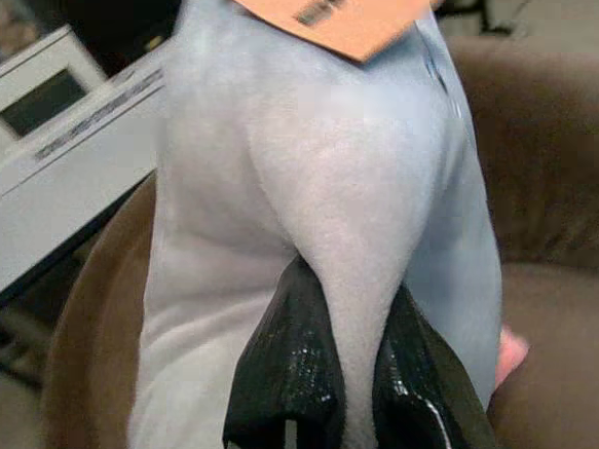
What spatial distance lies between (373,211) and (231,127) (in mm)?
48

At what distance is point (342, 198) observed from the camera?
7.6 centimetres

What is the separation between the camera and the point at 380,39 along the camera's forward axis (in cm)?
10.4

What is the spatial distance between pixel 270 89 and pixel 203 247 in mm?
52

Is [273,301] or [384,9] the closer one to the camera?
[273,301]

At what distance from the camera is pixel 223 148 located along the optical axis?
0.350 ft

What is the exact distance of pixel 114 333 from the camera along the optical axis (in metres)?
0.516

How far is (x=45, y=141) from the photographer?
0.990 m

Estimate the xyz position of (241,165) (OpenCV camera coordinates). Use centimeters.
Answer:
(-1.4, -1.4, 10.3)

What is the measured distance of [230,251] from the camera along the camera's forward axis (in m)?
0.121

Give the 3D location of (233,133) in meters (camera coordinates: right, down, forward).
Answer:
(-0.016, -0.023, 0.104)

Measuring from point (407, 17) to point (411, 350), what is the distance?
87mm

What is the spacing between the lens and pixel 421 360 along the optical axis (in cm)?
6.1

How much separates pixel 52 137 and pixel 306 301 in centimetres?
110.7

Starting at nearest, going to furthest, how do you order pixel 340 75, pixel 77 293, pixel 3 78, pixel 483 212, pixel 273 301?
1. pixel 273 301
2. pixel 340 75
3. pixel 483 212
4. pixel 77 293
5. pixel 3 78

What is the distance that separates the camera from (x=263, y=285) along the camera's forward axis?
4.47 inches

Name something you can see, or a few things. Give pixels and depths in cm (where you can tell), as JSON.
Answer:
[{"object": "orange tag", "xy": [328, 13], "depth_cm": 11.0}, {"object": "white printer", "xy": [41, 101]}]

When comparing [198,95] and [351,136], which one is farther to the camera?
[198,95]
